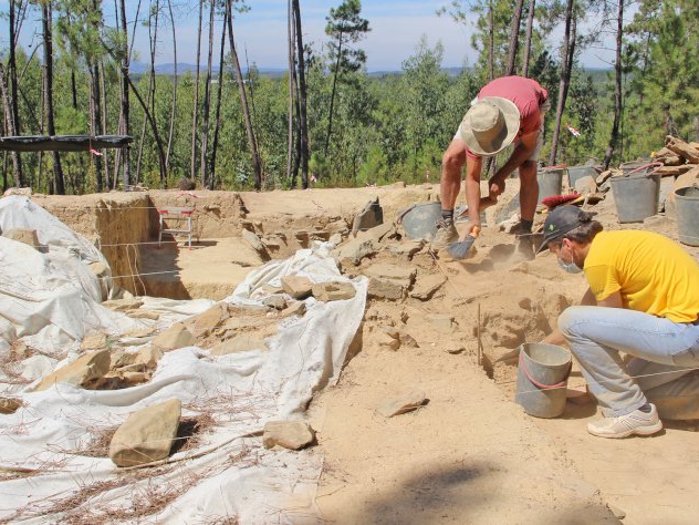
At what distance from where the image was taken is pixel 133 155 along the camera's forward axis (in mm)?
28876

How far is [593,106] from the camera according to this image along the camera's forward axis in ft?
88.8

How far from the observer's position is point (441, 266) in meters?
4.95

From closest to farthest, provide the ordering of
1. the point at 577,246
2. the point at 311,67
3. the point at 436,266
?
the point at 577,246, the point at 436,266, the point at 311,67

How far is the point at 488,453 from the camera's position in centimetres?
280

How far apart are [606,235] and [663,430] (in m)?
1.09

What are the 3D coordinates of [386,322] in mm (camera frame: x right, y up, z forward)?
(236, -384, 4247)

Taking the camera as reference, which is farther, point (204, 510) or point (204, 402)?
point (204, 402)

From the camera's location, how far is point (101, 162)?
24388mm

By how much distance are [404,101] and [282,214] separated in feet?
72.2

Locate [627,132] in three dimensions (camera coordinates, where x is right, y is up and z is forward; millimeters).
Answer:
(10660, 4980, 25439)

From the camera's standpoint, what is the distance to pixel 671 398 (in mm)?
3373

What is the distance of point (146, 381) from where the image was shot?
385cm

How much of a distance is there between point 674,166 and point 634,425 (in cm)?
467

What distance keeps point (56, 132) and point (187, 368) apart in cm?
2280

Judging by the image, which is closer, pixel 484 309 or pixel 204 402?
pixel 204 402

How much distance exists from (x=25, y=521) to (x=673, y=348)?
2833 millimetres

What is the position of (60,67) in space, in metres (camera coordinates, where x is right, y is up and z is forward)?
(-9.63, 6.50, 22.35)

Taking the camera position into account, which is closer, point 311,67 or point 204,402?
point 204,402

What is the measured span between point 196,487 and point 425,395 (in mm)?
1256

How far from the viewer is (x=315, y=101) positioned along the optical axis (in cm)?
2987

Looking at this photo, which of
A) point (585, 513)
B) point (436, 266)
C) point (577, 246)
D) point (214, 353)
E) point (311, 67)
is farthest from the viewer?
point (311, 67)

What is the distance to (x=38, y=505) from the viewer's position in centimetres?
265
